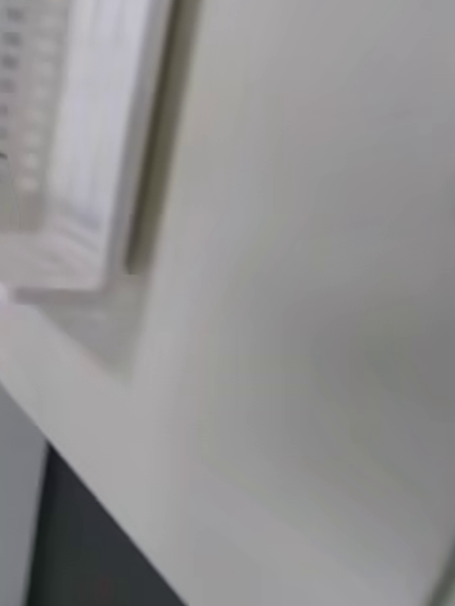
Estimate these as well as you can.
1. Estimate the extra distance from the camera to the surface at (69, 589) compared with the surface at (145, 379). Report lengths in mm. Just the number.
1947
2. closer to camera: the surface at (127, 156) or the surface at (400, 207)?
surface at (400, 207)
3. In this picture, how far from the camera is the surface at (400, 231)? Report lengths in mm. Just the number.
418
